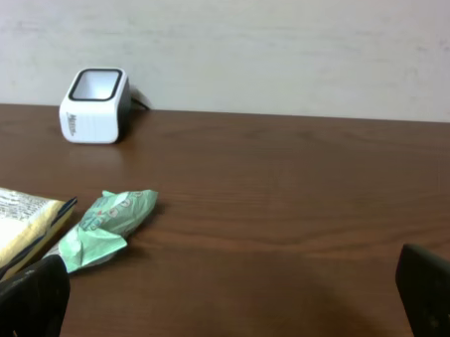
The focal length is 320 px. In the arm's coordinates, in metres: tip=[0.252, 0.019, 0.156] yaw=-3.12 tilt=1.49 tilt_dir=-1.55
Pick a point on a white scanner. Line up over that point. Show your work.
White scanner: at (94, 108)
Where the gripper would land: below the image
Offset right in the image ≈ -0.190 m
Offset up in the image ≈ 0.375 m
Image right, in the arm's axes = (cos(yaw), sin(yaw)) = (cos(-3.12), sin(-3.12)) = (-1.000, -0.022)
Image up, in the arm's axes = (-sin(yaw), cos(yaw)) = (0.022, -1.000)
Move = offset right × image right + offset up × image up = -0.190 × (-1.000, -0.022) + 0.375 × (0.022, -1.000) = (0.198, -0.371) m
New position = tip + move = (0.252, 0.019) + (0.198, -0.371) = (0.450, -0.352) m
Length of the move = √(0.198² + (-0.371)²) = 0.421 m
Lined up before moving (within 0.02 m)? 0.421 ≥ 0.02, so no
